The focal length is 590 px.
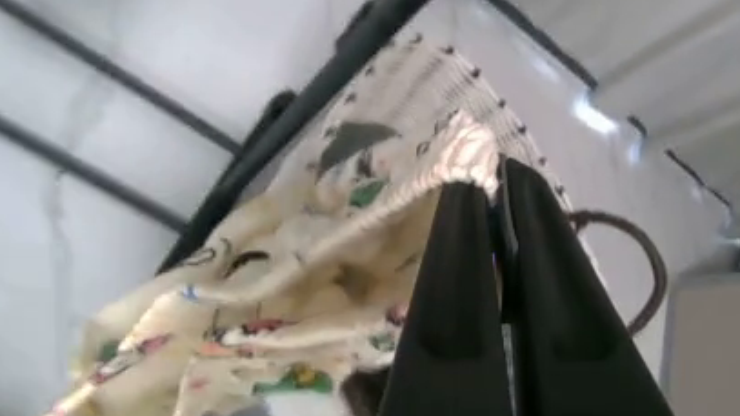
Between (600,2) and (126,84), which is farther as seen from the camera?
(600,2)

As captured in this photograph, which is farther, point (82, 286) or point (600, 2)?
point (600, 2)

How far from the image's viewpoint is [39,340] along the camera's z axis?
29.67 inches

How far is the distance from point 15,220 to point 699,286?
1284mm

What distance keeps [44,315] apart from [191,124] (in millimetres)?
312

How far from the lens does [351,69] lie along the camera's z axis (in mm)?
498

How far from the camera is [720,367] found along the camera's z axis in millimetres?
1139

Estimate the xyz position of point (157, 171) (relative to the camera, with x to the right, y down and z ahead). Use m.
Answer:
(-0.291, -0.051, 0.859)

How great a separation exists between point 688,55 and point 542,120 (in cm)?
32.0

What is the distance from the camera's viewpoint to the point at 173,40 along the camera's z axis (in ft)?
3.000

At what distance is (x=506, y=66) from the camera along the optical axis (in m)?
1.237

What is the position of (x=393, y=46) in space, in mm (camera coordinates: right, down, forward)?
(23, -152, 552)

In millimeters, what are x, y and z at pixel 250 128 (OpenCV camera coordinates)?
(-181, -124, 936)

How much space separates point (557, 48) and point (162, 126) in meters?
0.859

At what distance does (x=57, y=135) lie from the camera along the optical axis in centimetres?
81.3

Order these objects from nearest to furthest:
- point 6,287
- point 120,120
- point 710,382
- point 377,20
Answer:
point 377,20 → point 6,287 → point 120,120 → point 710,382

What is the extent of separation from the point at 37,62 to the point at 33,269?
27.3 centimetres

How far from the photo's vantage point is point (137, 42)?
890 mm

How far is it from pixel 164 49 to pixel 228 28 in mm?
109

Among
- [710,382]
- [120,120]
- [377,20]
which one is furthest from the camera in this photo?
[710,382]

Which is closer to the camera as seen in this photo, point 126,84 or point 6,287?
point 6,287

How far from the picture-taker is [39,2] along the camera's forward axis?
2.756ft

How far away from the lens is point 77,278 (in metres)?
0.786
